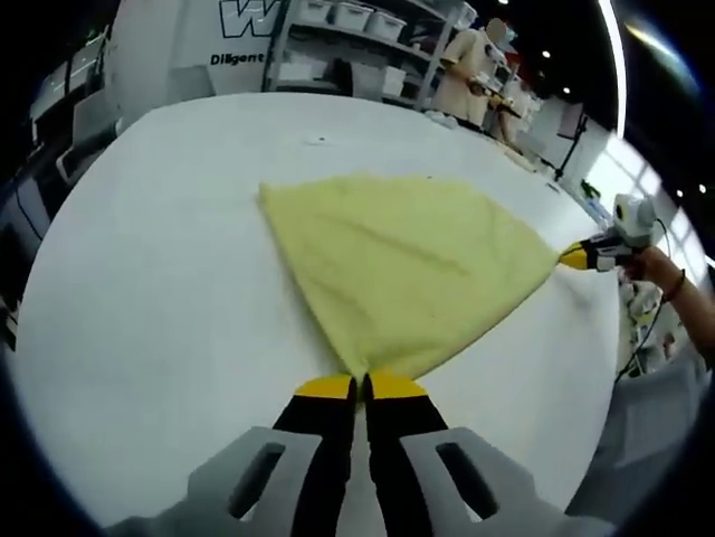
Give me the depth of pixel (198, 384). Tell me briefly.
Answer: 98 millimeters or so.
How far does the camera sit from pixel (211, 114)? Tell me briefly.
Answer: Roughly 396 millimeters from the viewpoint.
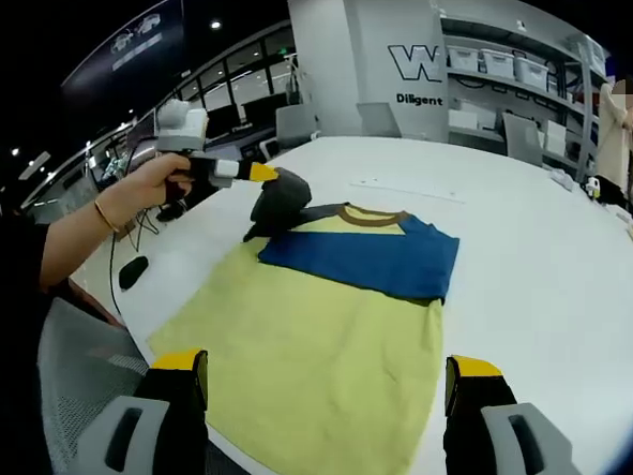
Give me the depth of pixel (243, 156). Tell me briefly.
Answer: 2073 millimeters or so.
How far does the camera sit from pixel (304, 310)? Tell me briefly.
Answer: Roughly 269 millimeters from the viewpoint.
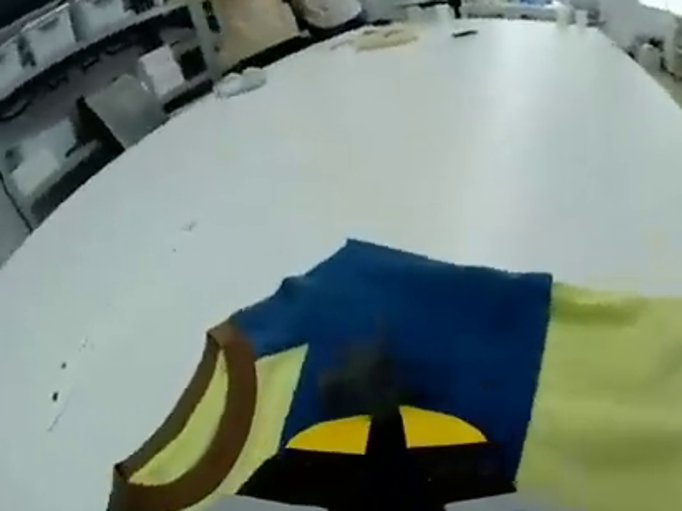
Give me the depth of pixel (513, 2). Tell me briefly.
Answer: 2445 millimeters or so.
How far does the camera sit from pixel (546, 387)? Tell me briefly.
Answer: Roughly 150 millimeters from the viewpoint.
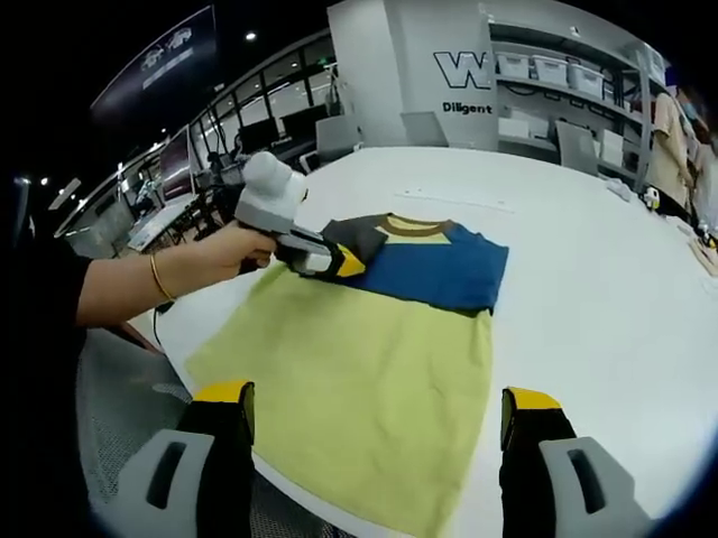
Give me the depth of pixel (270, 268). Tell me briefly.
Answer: 375 millimeters or so.
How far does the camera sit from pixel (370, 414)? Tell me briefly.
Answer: Roughly 192 millimeters from the viewpoint.
